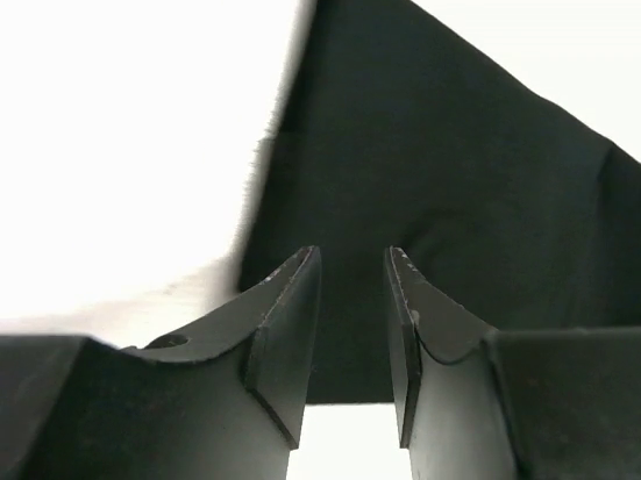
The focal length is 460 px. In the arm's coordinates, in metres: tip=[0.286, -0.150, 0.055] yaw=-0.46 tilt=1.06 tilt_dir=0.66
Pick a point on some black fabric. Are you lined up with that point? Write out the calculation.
Black fabric: pixel (465, 191)
Going straight down, the gripper lands at: (286, 250)
Error right in the picture ≈ 0.076 m
Error up in the picture ≈ 0.025 m
Picture right, in the arm's axes = (cos(yaw), sin(yaw)) = (cos(-0.46), sin(-0.46)) = (0.896, -0.444)
Picture up, in the arm's axes = (-sin(yaw), cos(yaw)) = (0.444, 0.896)
Move = error right × picture right + error up × picture up = 0.076 × (0.896, -0.444) + 0.025 × (0.444, 0.896) = (0.079, -0.011) m
Goal = tip + move = (0.286, -0.150) + (0.079, -0.011) = (0.365, -0.161) m
Distance to move = √(0.079² + (-0.011)²) = 0.080 m
Lined up (within 0.02 m)? 0.080 ≥ 0.02, so no
